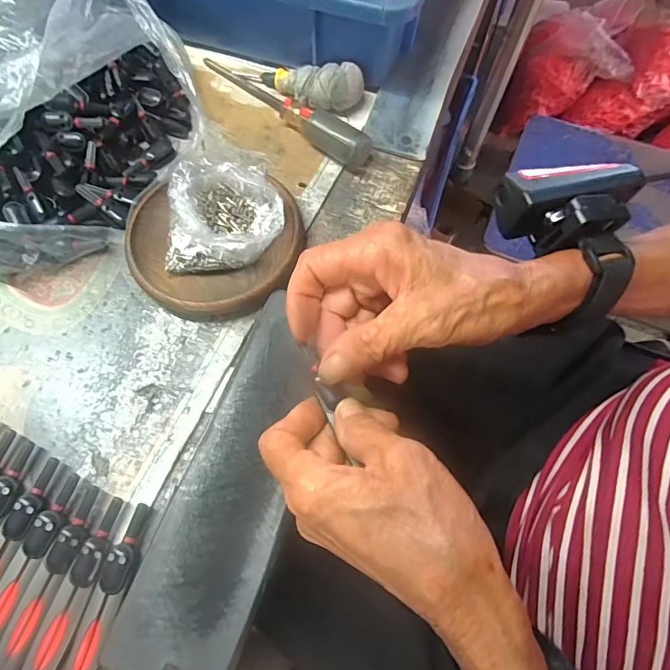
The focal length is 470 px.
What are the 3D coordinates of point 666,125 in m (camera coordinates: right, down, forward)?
(0.754, -0.479, 1.146)

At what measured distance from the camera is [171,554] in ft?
0.76

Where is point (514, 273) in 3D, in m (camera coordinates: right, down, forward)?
(0.082, -0.028, 0.226)

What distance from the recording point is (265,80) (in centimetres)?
38.1

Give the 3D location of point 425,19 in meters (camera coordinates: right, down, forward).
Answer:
(0.075, -0.268, 0.408)

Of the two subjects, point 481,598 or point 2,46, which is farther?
point 2,46

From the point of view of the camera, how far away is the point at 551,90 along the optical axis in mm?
1129

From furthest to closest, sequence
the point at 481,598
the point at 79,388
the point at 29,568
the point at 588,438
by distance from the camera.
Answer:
the point at 588,438 → the point at 79,388 → the point at 29,568 → the point at 481,598

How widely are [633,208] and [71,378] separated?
1082mm

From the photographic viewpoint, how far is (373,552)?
176 millimetres

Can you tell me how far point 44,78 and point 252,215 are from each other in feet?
0.56

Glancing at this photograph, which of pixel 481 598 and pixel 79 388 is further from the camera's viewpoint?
pixel 79 388

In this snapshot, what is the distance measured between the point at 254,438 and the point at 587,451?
207mm

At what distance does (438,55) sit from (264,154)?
16.4 centimetres

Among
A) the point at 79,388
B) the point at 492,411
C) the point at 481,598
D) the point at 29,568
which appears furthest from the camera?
the point at 492,411

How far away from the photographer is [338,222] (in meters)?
0.34

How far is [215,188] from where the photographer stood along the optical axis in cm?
31.7

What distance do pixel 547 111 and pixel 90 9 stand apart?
110.8 centimetres

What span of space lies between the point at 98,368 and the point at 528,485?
0.963ft

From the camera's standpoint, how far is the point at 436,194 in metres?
1.03

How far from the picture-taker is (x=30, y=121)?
0.31 meters

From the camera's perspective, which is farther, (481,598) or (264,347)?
(264,347)

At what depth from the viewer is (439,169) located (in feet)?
3.39
